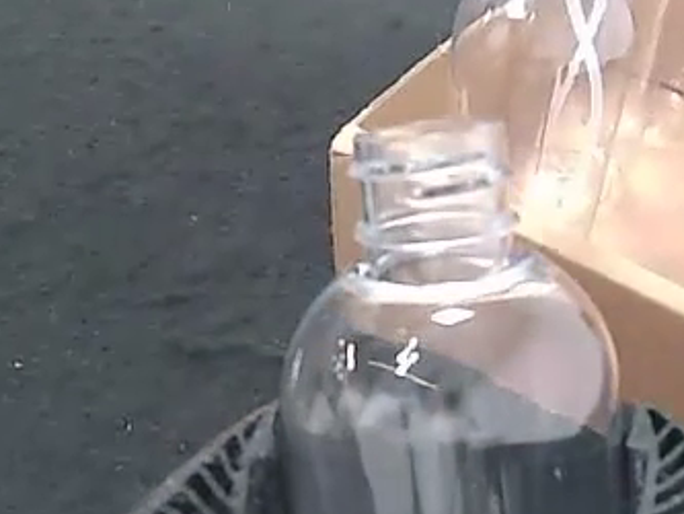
> Which is closest to the camera between the bottle @ (450, 385) and the point at (300, 309)?
bottle @ (450, 385)
> Along the viewing direction, how far away is the point at (389, 97) in millimetres? Just the number.
238
> The point at (459, 494) closer than 40 mm to the lens? Write 1 for yes and 0 for no.
0
